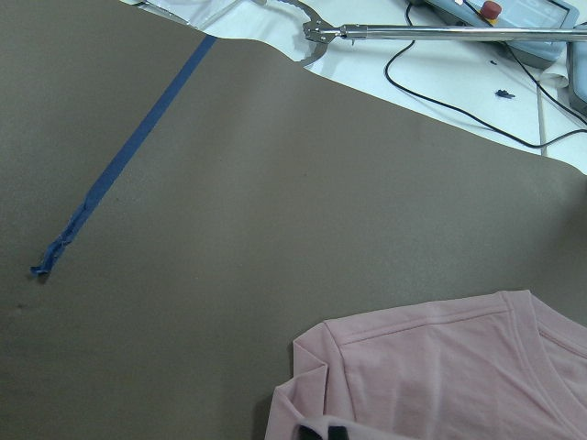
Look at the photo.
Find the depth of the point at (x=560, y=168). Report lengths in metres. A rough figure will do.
The depth is 0.38 m.
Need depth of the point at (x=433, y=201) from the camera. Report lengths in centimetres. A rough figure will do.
I'd say 33 cm.
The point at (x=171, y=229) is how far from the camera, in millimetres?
269 mm or so.
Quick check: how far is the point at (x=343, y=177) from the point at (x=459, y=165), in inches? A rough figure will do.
Around 4 in, point to point.
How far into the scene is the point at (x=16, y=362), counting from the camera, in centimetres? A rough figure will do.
About 21 cm from the camera.
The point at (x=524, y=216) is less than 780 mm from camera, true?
Yes.
